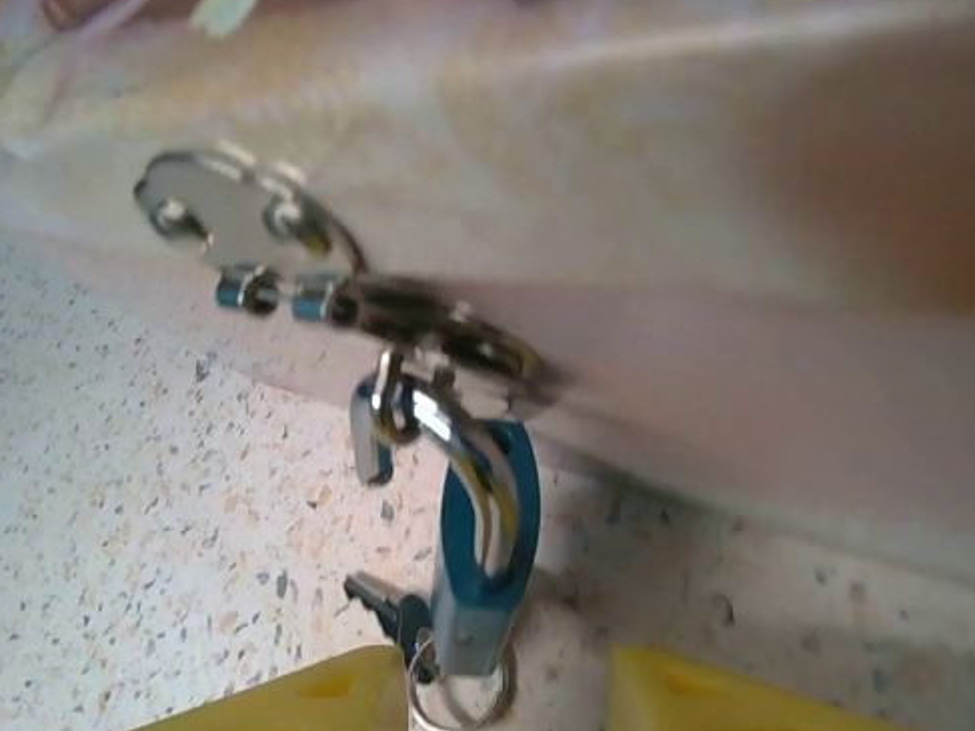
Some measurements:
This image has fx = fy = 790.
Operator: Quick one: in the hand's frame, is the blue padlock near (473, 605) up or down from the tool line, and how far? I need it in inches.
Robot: up: 0.4
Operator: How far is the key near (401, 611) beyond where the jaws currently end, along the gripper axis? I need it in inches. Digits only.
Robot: 1.2
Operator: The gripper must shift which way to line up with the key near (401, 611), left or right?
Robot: left
